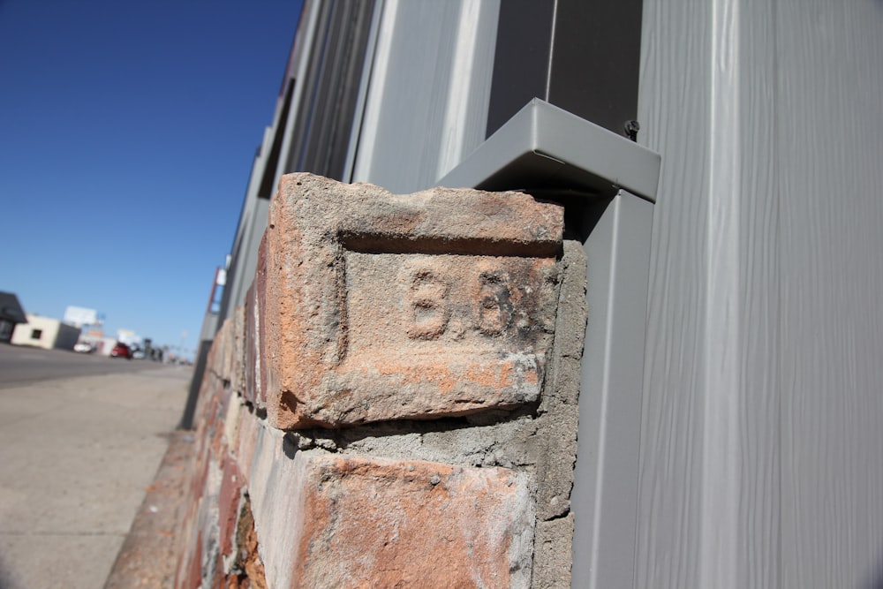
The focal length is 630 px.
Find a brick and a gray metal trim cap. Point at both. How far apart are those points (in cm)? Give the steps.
Brick: pixel (403, 301), depth ≈ 26.5 cm
Gray metal trim cap: pixel (557, 156), depth ≈ 26.5 cm
Gap across the image ≈ 8.8 cm
Depth gap = 26.5 - 26.5 = 0.0 cm
Straight-line distance = √(gap across the image² + depth gap²) = √(8.8² + 0.0²) = 8.8 cm
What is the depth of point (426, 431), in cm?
26.8
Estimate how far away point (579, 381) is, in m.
0.287
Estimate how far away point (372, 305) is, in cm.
26.0
